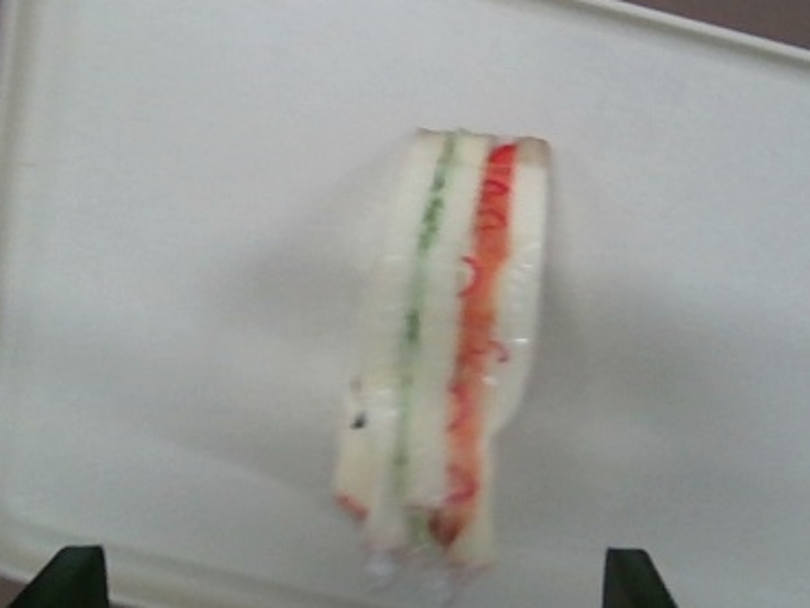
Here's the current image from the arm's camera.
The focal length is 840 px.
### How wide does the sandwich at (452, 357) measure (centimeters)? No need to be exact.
6

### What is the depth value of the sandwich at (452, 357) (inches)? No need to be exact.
11

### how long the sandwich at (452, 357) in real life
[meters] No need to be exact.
0.15

